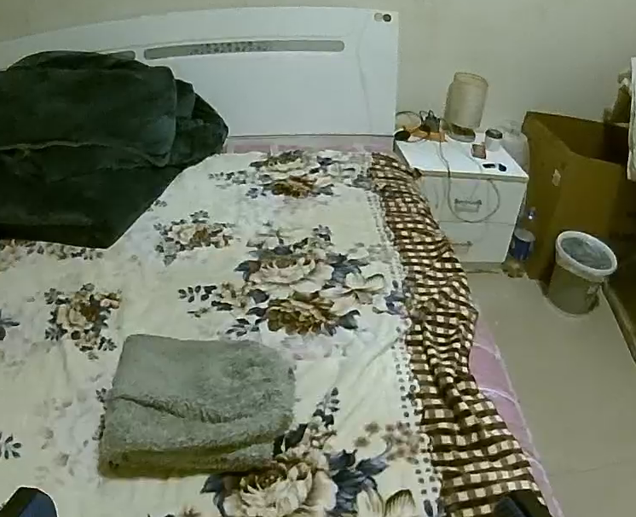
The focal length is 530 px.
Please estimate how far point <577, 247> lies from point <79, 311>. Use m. Roughly 1.863 m
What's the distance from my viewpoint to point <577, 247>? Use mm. Roughly 2007 mm
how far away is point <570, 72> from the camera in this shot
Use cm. Roughly 208.2 cm
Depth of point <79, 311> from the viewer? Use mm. Roughly 1132 mm
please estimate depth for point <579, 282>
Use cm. Roughly 195.2 cm
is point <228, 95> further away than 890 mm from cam Yes
